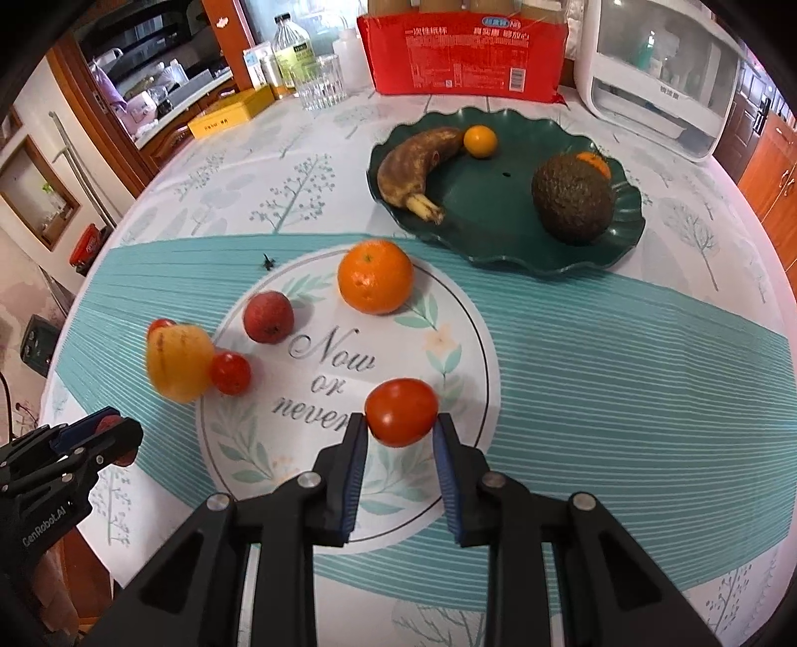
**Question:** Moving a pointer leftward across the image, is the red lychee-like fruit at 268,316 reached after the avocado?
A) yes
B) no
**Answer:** A

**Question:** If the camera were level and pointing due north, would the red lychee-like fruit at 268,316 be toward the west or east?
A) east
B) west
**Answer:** B

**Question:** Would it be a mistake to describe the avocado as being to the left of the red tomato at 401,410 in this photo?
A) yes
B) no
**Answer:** A

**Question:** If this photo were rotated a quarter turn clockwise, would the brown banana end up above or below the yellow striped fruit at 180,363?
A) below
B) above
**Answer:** A

